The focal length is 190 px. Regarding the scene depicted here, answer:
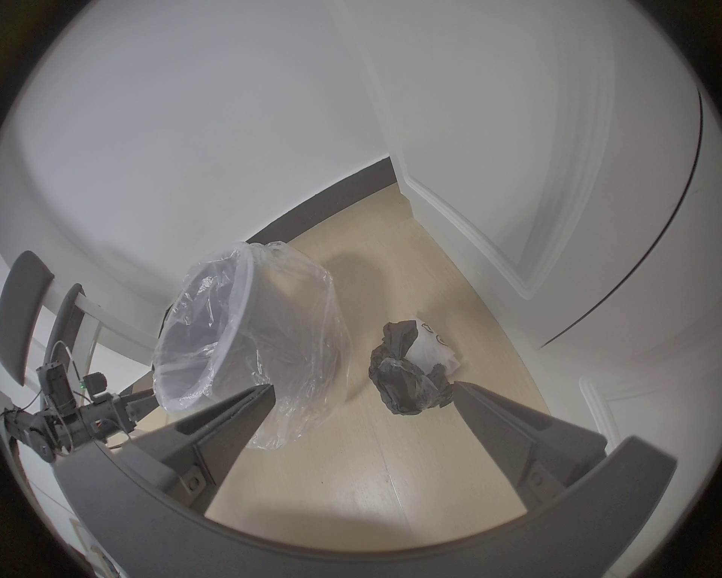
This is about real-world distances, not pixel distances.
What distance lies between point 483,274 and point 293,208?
547 millimetres

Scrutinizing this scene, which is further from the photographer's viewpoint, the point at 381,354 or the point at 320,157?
the point at 320,157

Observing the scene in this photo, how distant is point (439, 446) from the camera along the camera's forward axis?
230 mm

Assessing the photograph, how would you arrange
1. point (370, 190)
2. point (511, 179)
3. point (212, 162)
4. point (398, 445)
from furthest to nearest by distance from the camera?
point (370, 190)
point (212, 162)
point (398, 445)
point (511, 179)

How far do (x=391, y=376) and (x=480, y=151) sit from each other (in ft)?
0.699

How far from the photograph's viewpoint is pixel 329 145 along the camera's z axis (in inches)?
17.83

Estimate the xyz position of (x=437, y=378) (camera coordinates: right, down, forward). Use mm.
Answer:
(90, 104, 208)

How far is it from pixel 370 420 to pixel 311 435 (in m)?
0.122

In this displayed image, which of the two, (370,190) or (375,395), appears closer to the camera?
(375,395)

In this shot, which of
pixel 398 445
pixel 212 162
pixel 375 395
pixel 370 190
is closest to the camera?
pixel 398 445

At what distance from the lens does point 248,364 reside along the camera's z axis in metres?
0.155

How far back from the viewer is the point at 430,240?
42.2 centimetres

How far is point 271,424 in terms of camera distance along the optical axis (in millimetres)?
171

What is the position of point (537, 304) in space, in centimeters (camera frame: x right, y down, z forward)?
(17.3, 1.4, 15.0)

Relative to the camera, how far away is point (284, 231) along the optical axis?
61.1cm

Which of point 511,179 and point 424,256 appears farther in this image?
point 424,256

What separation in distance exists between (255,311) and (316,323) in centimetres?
8.2

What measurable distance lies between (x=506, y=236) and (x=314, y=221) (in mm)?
573

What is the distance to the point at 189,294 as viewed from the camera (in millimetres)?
258

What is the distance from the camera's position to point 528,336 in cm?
19.2

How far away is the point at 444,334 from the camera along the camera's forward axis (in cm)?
31.5

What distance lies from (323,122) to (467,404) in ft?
1.979

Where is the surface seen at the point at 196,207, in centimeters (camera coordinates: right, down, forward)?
(-49.4, -24.5, 44.7)
